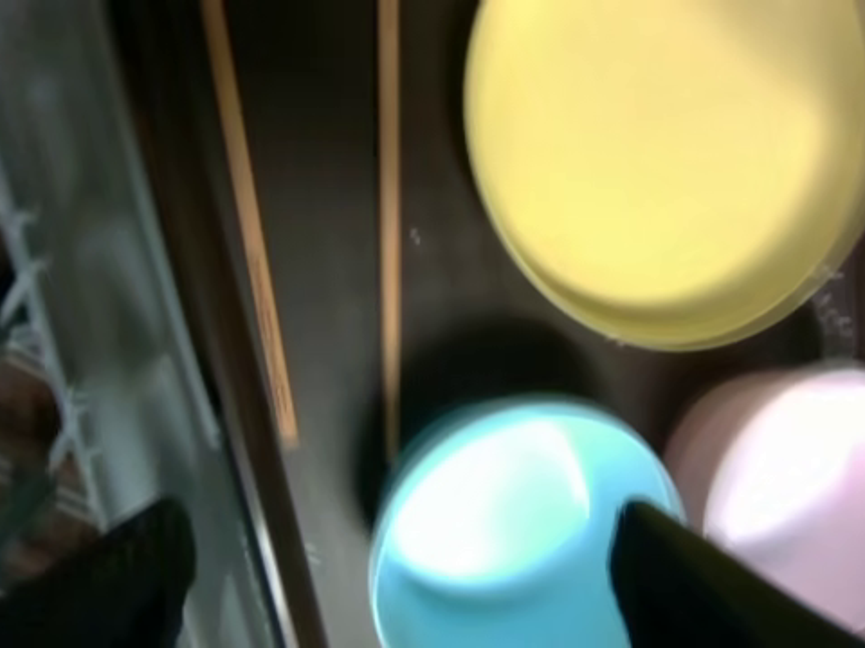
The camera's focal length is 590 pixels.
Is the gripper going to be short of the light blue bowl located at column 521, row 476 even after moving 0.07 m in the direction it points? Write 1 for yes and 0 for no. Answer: 1
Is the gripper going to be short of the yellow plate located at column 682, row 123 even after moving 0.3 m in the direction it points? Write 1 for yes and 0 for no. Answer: 0
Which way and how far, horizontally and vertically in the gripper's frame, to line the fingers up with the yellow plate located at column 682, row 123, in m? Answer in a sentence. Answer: Aligning the claw with the yellow plate located at column 682, row 123 in the gripper's own frame takes 0.123 m to the right and 0.040 m up.
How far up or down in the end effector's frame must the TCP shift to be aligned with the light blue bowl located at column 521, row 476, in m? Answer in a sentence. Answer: The gripper's vertical error to the light blue bowl located at column 521, row 476, expressed in its own frame, is 0.098 m down.
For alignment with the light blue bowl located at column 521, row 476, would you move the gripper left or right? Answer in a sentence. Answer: Measured against the claw, the light blue bowl located at column 521, row 476 lies right.
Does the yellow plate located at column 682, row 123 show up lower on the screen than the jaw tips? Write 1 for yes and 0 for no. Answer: 0.
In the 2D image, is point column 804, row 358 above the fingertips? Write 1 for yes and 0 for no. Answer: 1.
